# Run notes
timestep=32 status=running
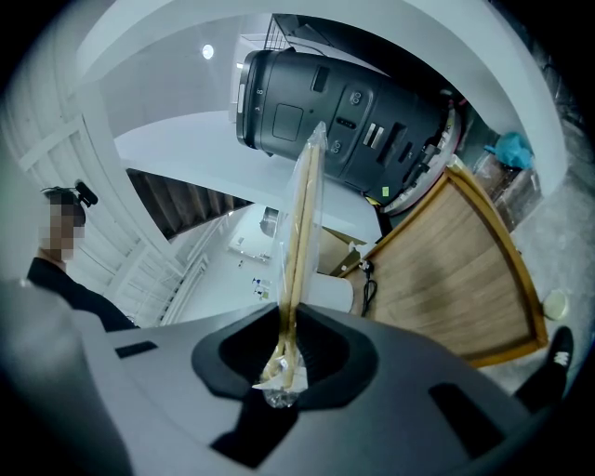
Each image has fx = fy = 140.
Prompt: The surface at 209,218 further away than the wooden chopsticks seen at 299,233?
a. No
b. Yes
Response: b.

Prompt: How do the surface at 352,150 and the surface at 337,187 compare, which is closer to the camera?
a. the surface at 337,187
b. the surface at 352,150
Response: b.

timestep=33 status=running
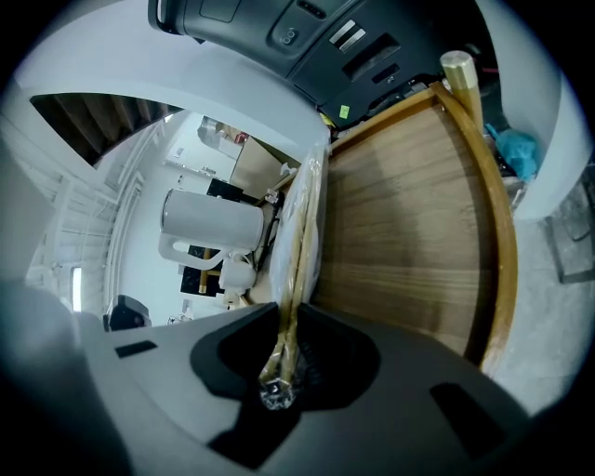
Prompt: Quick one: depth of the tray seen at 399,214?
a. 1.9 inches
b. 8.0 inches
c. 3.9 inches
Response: c.

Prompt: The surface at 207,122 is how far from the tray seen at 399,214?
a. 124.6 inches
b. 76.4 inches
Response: b.

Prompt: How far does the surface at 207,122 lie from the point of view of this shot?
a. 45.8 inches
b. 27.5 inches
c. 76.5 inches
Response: a.

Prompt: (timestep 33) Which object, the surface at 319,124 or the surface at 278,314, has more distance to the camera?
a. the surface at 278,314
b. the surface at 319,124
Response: b.

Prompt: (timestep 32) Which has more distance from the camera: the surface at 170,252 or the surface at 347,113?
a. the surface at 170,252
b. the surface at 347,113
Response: a.

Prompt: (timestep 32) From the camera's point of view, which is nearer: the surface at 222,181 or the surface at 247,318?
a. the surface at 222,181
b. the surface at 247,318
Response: b.

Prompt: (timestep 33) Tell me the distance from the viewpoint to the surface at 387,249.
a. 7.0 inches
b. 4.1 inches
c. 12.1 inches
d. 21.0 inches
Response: b.

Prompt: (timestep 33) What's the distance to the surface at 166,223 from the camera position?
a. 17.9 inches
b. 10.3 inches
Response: b.

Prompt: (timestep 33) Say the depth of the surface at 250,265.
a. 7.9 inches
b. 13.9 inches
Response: b.

